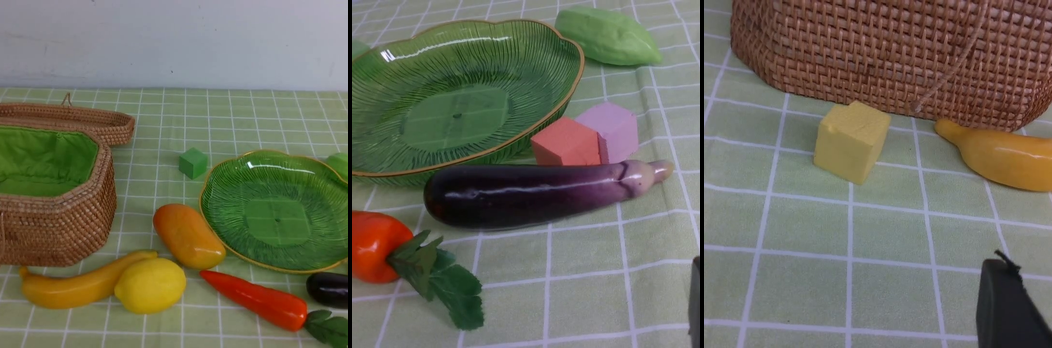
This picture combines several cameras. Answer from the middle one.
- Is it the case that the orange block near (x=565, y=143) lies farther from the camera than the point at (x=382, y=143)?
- no
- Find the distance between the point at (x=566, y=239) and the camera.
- Its depth is about 28.6cm.
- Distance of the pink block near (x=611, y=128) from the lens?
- Looks like 31.1cm.
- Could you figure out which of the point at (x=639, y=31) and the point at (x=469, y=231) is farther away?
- It's the point at (x=639, y=31).
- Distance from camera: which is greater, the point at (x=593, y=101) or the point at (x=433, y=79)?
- The point at (x=433, y=79) is deeper.
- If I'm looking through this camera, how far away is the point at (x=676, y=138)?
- Close to 33.4cm.
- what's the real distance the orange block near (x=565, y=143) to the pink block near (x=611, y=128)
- 3.6cm or so.
